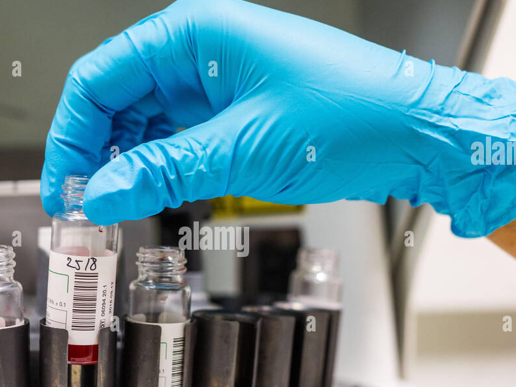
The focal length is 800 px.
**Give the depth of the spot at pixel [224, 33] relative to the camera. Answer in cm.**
Around 29.1 cm.

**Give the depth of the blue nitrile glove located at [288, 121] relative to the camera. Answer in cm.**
Around 28.9 cm.

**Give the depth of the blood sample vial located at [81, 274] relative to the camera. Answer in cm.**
Around 27.3 cm.

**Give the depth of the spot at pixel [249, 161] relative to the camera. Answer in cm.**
Around 29.3 cm.

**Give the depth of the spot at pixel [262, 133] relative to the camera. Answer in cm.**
Around 29.0 cm.

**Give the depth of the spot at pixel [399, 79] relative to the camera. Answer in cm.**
Around 29.1 cm.

